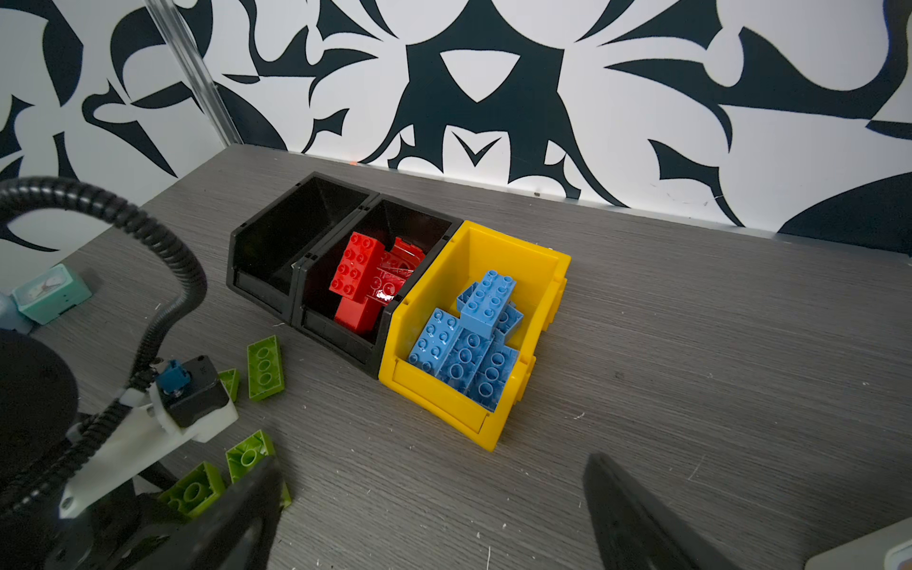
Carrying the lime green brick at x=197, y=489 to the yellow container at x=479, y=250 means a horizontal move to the right in the frame.
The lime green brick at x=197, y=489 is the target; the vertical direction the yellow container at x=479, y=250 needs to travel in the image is down.
